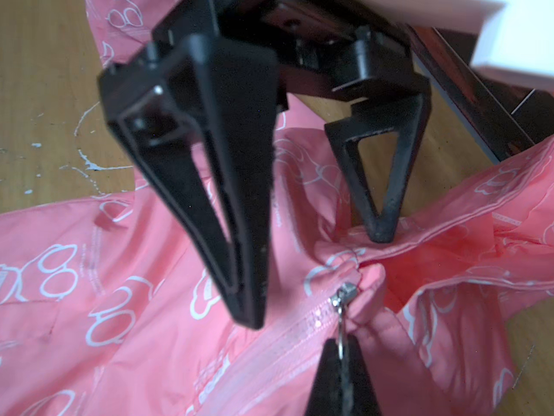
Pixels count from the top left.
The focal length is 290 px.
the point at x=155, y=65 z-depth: 8.8 centimetres
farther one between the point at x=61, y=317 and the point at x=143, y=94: the point at x=61, y=317
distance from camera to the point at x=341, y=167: 16.6 centimetres
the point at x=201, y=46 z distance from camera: 7.4 centimetres
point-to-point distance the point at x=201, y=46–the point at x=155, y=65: 2.1 centimetres
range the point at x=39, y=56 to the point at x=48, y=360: 29.5 centimetres
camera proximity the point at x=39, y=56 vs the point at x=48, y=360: the point at x=48, y=360
